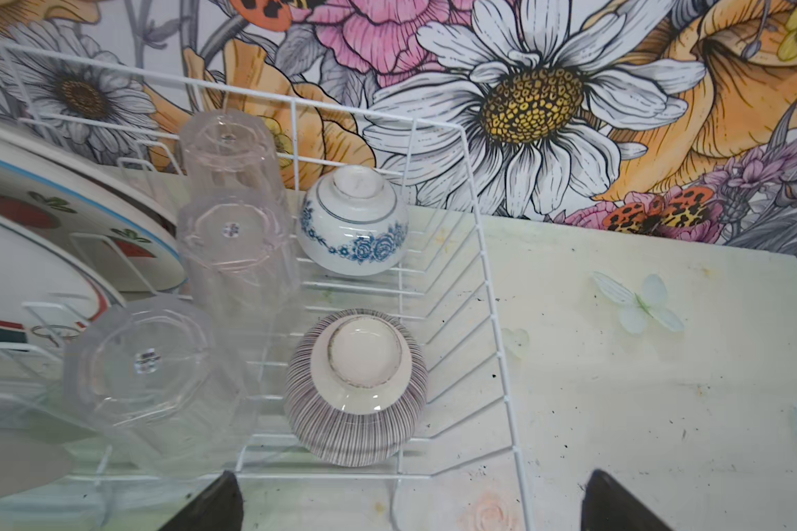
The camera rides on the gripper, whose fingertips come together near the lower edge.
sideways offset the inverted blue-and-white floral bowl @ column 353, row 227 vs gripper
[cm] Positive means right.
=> -5.1
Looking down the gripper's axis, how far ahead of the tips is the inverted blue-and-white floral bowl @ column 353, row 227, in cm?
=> 24.0
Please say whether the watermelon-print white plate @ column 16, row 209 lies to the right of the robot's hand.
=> Nope
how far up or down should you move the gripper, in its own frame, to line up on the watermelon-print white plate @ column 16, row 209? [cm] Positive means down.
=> -4.4
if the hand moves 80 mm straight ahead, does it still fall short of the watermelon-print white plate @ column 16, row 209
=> Yep
